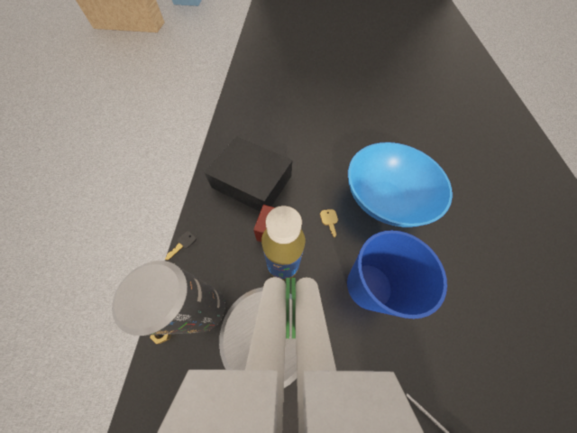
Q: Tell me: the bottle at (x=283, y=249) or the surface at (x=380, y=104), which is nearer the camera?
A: Closer: the bottle at (x=283, y=249)
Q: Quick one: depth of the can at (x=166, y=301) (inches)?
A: 6.1 in, roughly.
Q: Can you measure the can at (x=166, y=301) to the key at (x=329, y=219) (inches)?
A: Around 9.6 in.
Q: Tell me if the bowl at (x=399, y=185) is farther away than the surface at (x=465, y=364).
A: yes
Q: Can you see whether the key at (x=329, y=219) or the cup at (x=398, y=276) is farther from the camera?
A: The key is deeper.
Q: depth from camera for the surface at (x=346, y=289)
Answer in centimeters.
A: The surface at (x=346, y=289) sits about 29.2 cm away.
